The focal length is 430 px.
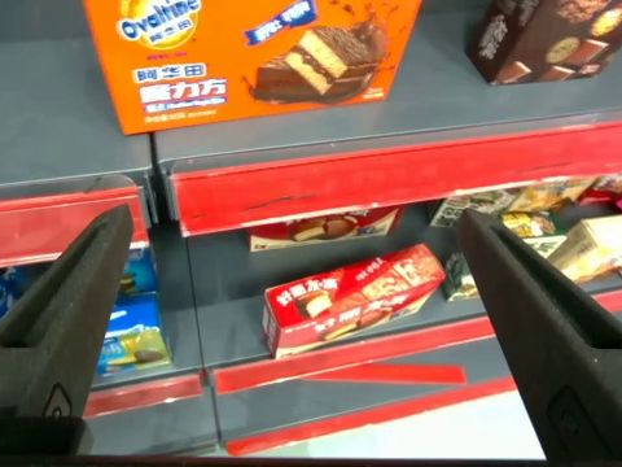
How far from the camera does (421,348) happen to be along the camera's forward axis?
0.692 meters

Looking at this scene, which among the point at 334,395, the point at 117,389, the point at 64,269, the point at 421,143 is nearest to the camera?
the point at 64,269

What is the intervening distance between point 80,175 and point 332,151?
153 mm

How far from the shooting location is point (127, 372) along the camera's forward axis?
0.531m

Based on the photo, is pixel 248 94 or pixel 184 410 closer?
pixel 248 94

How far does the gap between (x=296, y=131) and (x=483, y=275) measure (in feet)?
0.594

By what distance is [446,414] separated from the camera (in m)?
1.090

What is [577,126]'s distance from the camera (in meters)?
0.315

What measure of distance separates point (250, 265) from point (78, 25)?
414mm

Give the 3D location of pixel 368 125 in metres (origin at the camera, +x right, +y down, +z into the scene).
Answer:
(0.036, -0.070, 0.280)

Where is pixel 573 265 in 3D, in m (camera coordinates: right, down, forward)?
(0.384, 0.047, 0.665)

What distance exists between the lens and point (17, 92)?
0.874 feet

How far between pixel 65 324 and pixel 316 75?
222 millimetres

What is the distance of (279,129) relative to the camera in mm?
268

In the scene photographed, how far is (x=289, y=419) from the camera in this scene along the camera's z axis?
0.898m

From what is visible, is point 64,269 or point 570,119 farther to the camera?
point 570,119

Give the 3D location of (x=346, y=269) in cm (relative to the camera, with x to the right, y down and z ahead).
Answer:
(4.5, 4.7, 56.8)

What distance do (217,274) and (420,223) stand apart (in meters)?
0.355

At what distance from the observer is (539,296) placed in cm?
9.1

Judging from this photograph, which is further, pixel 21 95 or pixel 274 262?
pixel 274 262

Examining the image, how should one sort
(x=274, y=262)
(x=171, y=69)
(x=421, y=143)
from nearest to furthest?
(x=171, y=69) < (x=421, y=143) < (x=274, y=262)

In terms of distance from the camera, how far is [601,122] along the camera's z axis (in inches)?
12.65

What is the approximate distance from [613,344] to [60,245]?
0.830 ft
